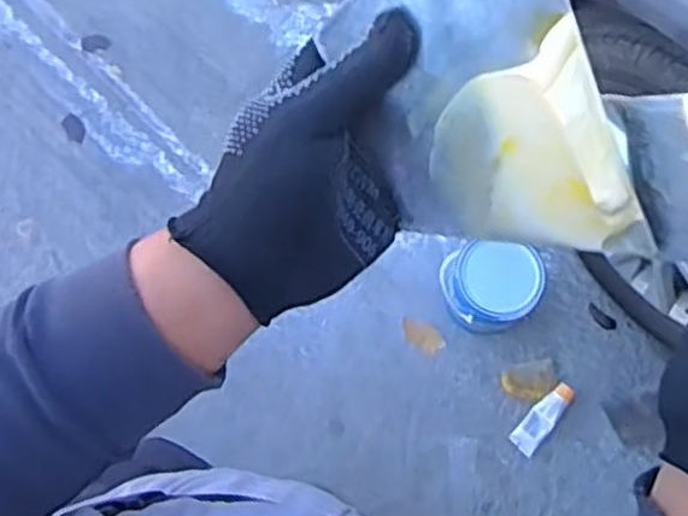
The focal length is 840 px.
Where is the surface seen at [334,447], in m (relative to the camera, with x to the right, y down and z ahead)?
(-0.016, 0.329, 1.454)

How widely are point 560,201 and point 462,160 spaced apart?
0.047 m

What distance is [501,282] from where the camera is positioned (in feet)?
4.607

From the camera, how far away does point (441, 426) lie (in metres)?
1.448

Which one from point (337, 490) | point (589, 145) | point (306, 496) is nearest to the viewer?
point (589, 145)

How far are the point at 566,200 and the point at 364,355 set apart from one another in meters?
1.180

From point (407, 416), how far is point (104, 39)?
91.1cm

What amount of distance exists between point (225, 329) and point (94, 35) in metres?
1.370

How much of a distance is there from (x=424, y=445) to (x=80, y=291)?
113.0cm

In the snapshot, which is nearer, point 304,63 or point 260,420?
point 304,63

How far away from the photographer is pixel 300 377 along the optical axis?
1.524 m

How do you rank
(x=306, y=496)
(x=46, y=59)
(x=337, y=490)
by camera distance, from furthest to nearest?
1. (x=46, y=59)
2. (x=337, y=490)
3. (x=306, y=496)

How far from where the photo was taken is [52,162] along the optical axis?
1.569 metres

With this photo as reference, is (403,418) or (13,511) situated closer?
(13,511)

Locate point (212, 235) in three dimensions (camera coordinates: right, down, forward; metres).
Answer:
(-0.056, -0.010, 0.362)

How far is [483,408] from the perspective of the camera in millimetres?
1479

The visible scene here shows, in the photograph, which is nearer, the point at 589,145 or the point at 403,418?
the point at 589,145

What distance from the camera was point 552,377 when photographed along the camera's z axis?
4.908ft

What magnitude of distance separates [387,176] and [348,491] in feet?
3.665

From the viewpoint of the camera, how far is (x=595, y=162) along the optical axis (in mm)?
344

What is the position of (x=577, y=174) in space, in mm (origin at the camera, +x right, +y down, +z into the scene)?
(98, -35, 348)

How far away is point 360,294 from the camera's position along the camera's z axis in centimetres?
158.6

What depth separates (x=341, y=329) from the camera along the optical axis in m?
1.557
